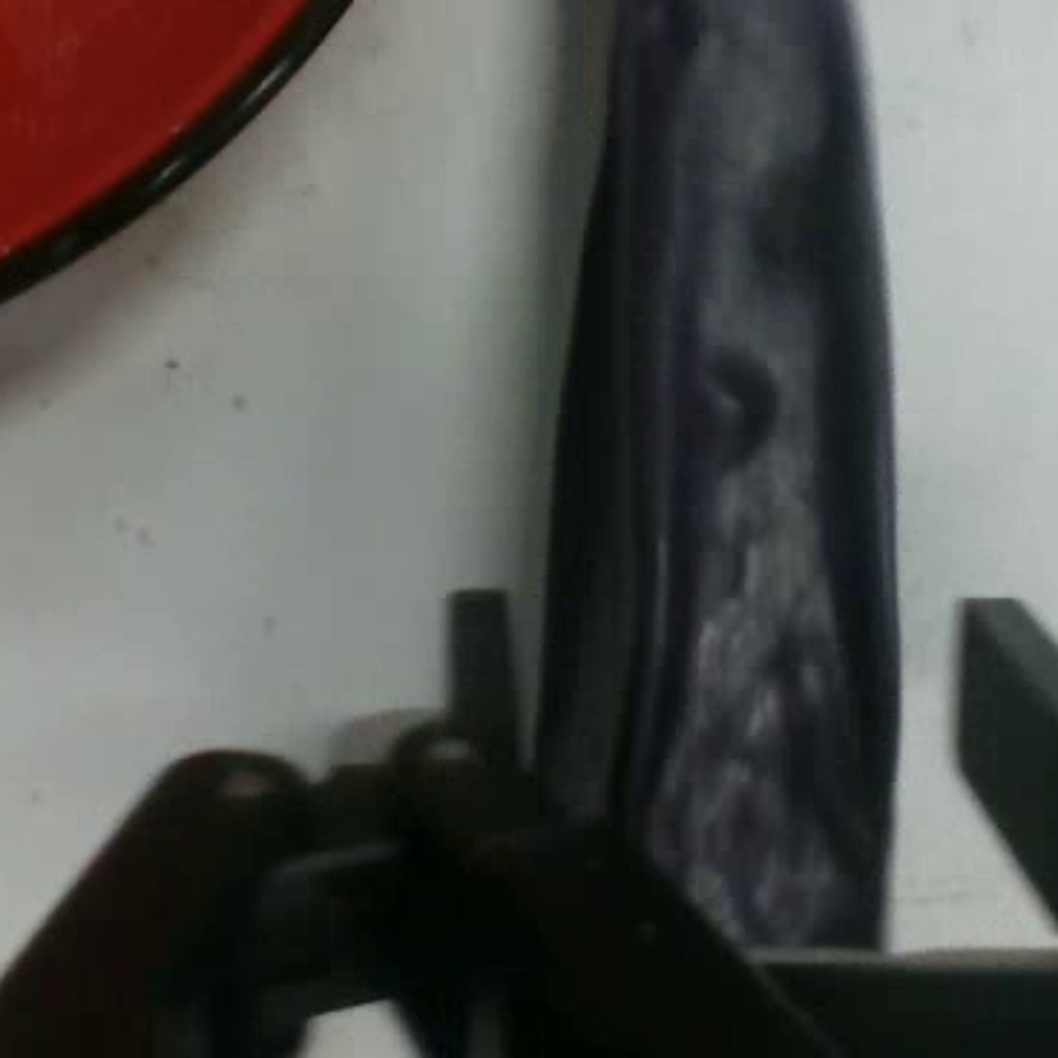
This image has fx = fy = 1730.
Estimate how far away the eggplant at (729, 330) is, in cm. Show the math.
Actual size ~ 4.1 cm
Edges: (576, 323), (889, 338)
Size in the image = sqrt((889 - 576)**2 + (338 - 323)**2) = 313 px
Distance = focal length * actual size / size in the image = 1730 * 4.1 / 313 = 22.7 cm
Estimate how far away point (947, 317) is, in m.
0.242
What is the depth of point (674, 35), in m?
0.234
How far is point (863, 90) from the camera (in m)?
0.238
